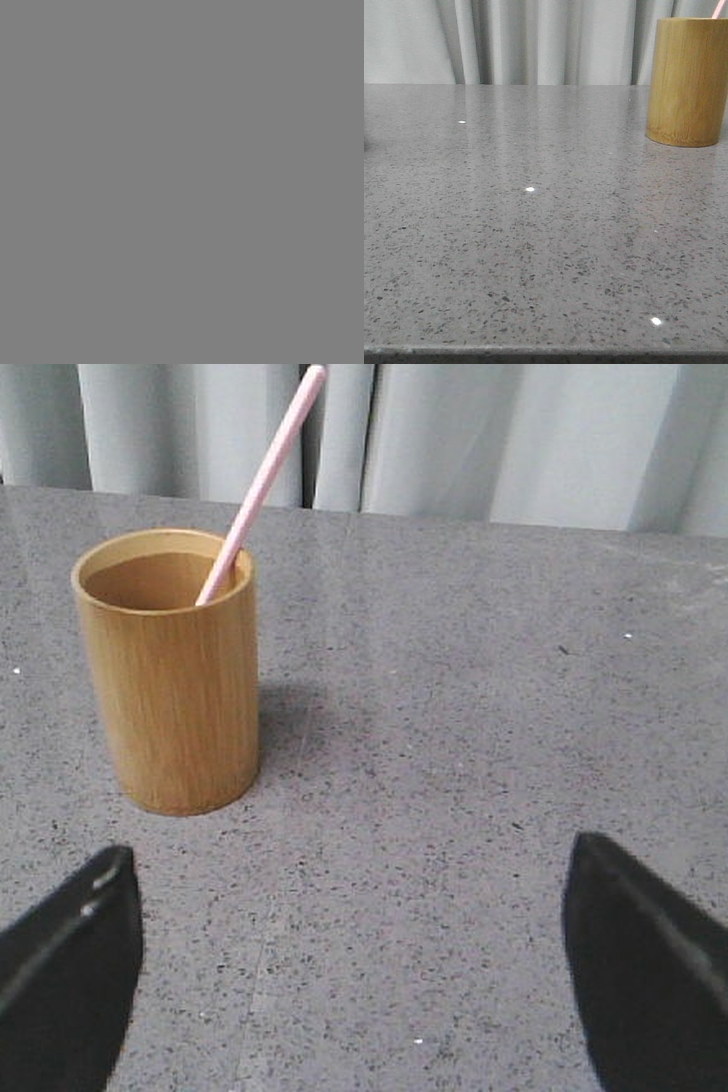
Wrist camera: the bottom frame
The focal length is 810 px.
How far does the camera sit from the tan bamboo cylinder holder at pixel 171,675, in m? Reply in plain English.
From where the picture was taken, the tan bamboo cylinder holder at pixel 171,675 is about 0.366 meters away.
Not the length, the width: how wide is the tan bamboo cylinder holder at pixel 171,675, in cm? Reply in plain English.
The estimated width of the tan bamboo cylinder holder at pixel 171,675 is 7.7 centimeters.
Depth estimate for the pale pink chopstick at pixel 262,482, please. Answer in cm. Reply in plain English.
The depth of the pale pink chopstick at pixel 262,482 is 38.4 centimeters.
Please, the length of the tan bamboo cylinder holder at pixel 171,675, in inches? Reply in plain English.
End to end, the tan bamboo cylinder holder at pixel 171,675 spans about 5.7 inches.
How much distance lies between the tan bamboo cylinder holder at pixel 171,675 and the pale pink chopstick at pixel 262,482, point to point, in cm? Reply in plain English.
The real-world distance between the tan bamboo cylinder holder at pixel 171,675 and the pale pink chopstick at pixel 262,482 is approximately 10.1 centimeters.
